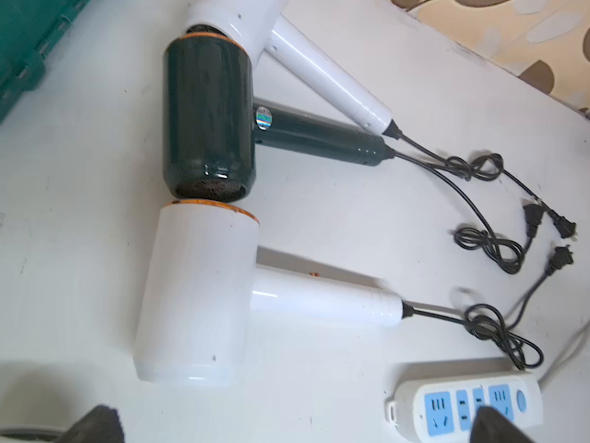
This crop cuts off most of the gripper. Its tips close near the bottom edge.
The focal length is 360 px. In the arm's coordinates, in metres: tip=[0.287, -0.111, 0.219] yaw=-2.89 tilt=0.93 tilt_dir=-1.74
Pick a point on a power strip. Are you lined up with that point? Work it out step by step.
Power strip: pixel (433, 406)
Spot straight below the gripper: (180, 389)
Error right in the image ≈ 0.239 m
Error up in the image ≈ -0.023 m
Image right, in the arm's axes = (cos(yaw), sin(yaw)) = (cos(-2.89), sin(-2.89)) = (-0.969, -0.249)
Image up, in the arm's axes = (-sin(yaw), cos(yaw)) = (0.249, -0.969)
Move = error right × image right + error up × image up = 0.239 × (-0.969, -0.249) + (-0.023) × (0.249, -0.969) = (-0.237, -0.037) m
New position = tip + move = (0.287, -0.111) + (-0.237, -0.037) = (0.050, -0.148) m
Distance to move = √((-0.237)² + (-0.037)²) = 0.240 m
Lined up (within 0.02 m)? 0.240 ≥ 0.02, so no
